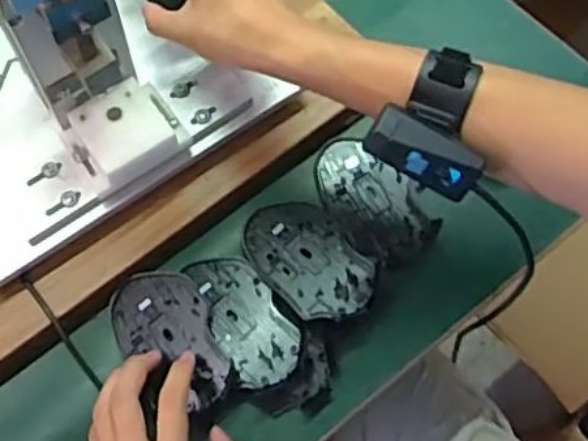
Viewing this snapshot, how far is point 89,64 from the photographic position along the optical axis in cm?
47.0

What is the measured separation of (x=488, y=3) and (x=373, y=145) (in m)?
0.317

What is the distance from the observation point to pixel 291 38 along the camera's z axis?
0.483 m

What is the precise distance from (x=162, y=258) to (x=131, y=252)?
25 millimetres

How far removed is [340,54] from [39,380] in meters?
0.324

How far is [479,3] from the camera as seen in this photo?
69.5cm

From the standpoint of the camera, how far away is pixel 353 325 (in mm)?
573

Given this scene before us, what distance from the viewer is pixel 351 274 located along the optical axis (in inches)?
22.40

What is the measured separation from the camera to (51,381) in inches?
21.70

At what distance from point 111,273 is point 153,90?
145 mm

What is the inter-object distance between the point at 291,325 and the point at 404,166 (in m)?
0.169

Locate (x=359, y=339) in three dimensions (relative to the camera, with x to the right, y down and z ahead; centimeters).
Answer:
(4.6, 8.7, 57.4)

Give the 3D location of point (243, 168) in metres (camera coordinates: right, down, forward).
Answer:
(-0.044, -0.044, 0.605)

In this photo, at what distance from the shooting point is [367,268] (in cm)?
57.0

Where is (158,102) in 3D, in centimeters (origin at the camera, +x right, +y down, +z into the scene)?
(-10.6, -9.2, 56.2)

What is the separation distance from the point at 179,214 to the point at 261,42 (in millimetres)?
167

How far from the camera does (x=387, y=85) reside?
473 millimetres

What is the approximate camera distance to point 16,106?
58.2cm
